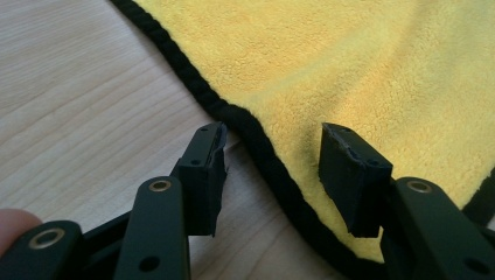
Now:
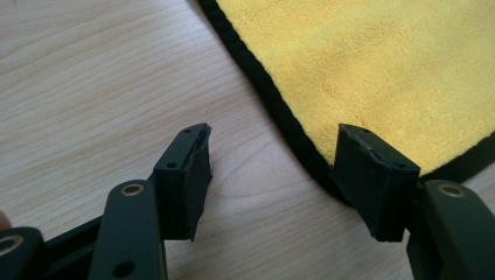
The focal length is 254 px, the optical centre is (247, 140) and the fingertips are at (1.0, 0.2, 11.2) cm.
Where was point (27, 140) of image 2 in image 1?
out of view
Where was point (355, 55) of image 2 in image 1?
[346, 99]
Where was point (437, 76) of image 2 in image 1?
[426, 112]
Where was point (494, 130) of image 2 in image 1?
[493, 167]
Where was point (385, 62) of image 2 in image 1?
[372, 103]
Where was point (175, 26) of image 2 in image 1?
[144, 91]
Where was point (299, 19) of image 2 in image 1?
[283, 65]
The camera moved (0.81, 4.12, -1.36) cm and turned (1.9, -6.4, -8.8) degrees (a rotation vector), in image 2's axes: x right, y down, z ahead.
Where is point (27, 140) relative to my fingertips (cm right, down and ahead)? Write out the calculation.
Match in image 1: out of view, so can't triangulate
Depth by eye: about 11.9 cm
Right of the camera = (x - centre x) * depth / focal length = (27 - 247) * 11.9 / 254 = -10.3 cm
Down from the camera = (y - centre y) * depth / focal length = (140 - 140) * 11.9 / 254 = 0.0 cm
From the fingertips = (right, down, depth) - fingertips = (-10.3, 0.0, 11.9) - (1.0, 0.2, 11.2) = (-11.3, -0.2, 0.7) cm
Between the fingers? no
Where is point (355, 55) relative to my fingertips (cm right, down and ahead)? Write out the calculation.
Match in image 1: (346, 99)
Lens distortion: small
Without the rotation = (346, 99) rotated by (-1.9, 6.4, 8.8) degrees = (385, 124)
Shift in y = 124 - 55 = 69 px
Pixels from centre = 124 - 140 = -16 px
Depth = (focal length * move down - pixels from centre * move ahead) / shift = (254 * 4.12 - (-16) * (-1.36)) / 69 = (1046.48 - 21.76) / 69 = 1024.72 / 69 = 14.9 cm
Right of the camera = (x - centre x) * depth / focal length = (355 - 247) * 14.9 / 254 = 6.3 cm
Down from the camera = (y - centre y) * depth / focal length = (55 - 140) * 14.9 / 254 = -5.0 cm
From the fingertips = (right, down, depth) - fingertips = (6.3, -5.0, 14.9) - (1.0, 0.2, 11.2) = (5.3, -5.2, 3.7) cm
Between the fingers? no
